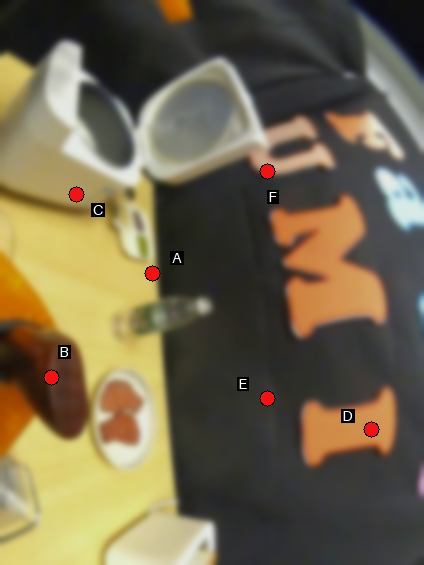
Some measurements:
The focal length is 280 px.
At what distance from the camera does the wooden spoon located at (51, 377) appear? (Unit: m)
It's about 0.061 m away.
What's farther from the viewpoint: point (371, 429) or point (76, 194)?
Point (371, 429) lies farther out.
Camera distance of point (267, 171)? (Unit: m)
I'd say 0.797 m.
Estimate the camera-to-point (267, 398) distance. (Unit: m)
Depth: 0.606 m.
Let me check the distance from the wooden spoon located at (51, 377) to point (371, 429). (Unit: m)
That's roughly 0.721 m.
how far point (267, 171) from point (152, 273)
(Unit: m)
Straight line: 0.505 m.
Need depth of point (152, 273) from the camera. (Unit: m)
0.783 m or so.
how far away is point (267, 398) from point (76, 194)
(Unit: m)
That's roughly 0.630 m.
